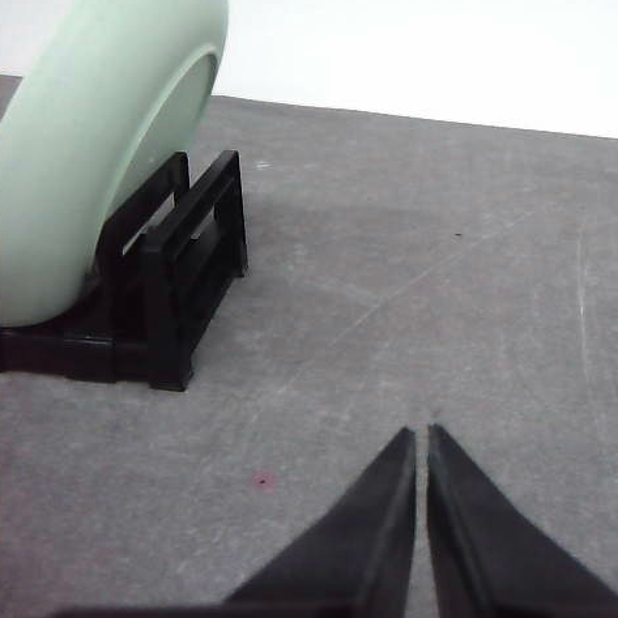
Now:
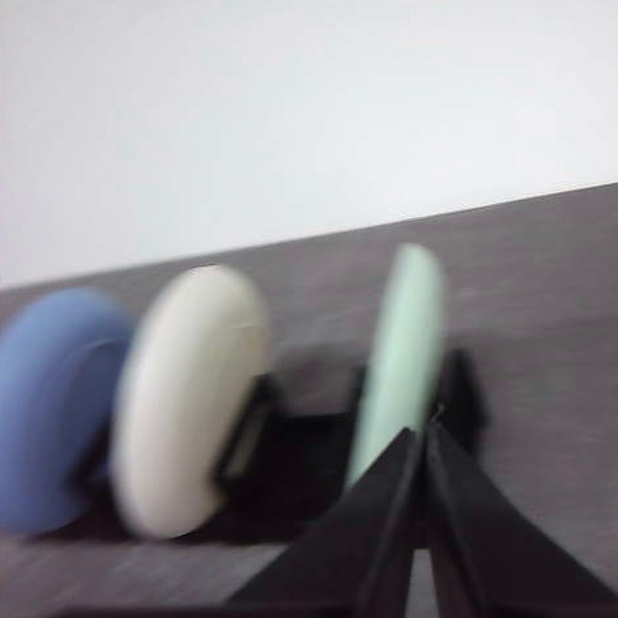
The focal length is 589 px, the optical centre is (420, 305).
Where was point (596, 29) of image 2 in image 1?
out of view
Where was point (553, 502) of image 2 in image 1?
[305, 354]
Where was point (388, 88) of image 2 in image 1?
out of view
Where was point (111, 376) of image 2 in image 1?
out of view
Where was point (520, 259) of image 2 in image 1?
[334, 151]
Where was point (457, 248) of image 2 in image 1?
[265, 128]
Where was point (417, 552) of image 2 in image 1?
[95, 384]
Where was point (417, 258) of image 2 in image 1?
out of view
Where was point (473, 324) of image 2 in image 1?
[261, 189]
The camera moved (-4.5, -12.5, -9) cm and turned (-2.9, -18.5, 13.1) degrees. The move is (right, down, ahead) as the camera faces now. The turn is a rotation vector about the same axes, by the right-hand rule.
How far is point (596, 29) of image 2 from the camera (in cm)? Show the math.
Match in image 1: out of view, so can't triangulate
Depth by eye ≈ 63.8 cm
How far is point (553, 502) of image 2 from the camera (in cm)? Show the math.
Match in image 1: (305, 354)
Lens distortion: small
Corrected for the turn = (305, 354) rotated by (2.9, 18.5, -13.1) degrees = (506, 327)
Parallax in y = 327 - 502 = -175 px
Pixels from centre = 327 - 305 = 22 px
Depth = (focal length * move down - pixels from centre * move ahead) / parallax = (589 * (-12.5) - 22 * (-9)) / (-175) = (-7362.5 - (-198)) / (-175) = -7164.5 / (-175) = 40.9 cm
